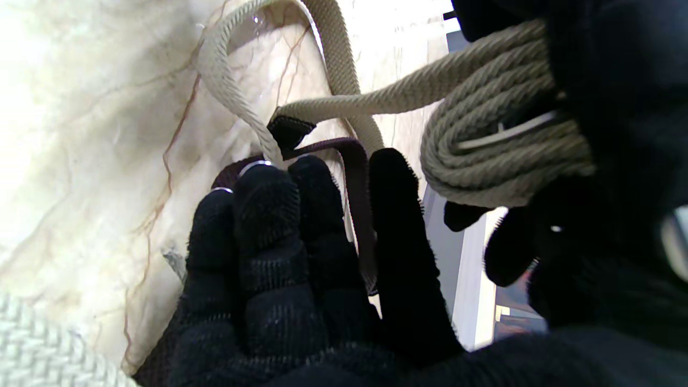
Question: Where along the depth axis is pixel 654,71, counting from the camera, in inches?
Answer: The camera is 2.4 in from pixel 654,71.

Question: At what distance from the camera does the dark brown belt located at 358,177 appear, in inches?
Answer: Somewhere near 12.1 in.

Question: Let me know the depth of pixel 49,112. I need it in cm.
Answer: Pixel 49,112 sits about 11.7 cm away.

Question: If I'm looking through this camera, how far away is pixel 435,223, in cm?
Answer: Roughly 51.8 cm from the viewpoint.

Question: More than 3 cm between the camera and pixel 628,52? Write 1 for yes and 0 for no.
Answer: 1

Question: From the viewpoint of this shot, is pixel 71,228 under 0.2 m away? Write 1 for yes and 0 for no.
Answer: 1

